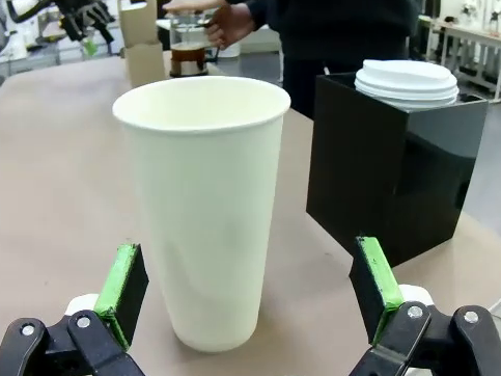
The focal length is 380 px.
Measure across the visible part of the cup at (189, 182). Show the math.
Real span: about 14.9 cm
Opposite edges: (170, 314), (205, 77)
Apparent span = sqrt((205 - 170)^2 + (314 - 77)^2) = 240 px
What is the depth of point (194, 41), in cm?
87.1
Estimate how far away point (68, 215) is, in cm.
37.9
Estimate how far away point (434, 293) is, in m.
0.266
